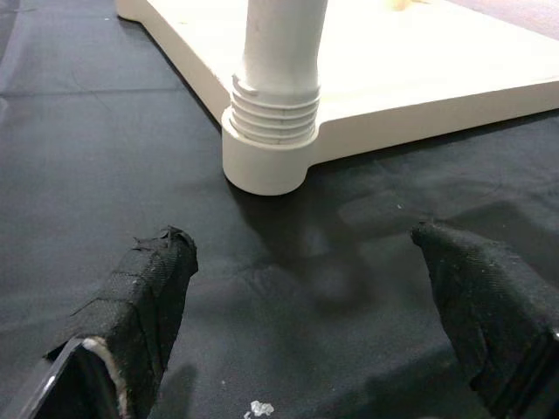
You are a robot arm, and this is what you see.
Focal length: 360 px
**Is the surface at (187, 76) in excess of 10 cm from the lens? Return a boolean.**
True

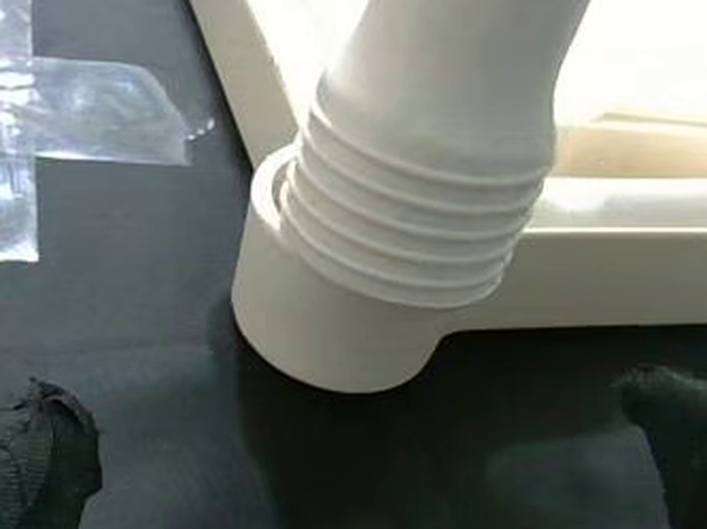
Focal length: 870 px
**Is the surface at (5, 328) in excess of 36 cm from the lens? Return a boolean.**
False

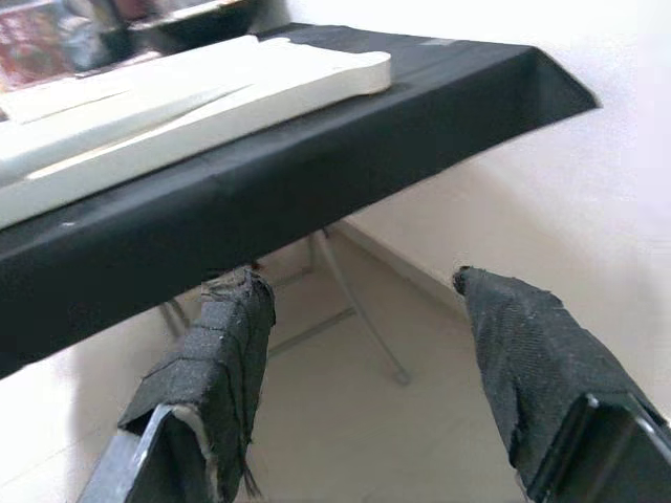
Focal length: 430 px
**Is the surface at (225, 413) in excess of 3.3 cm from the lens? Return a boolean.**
True

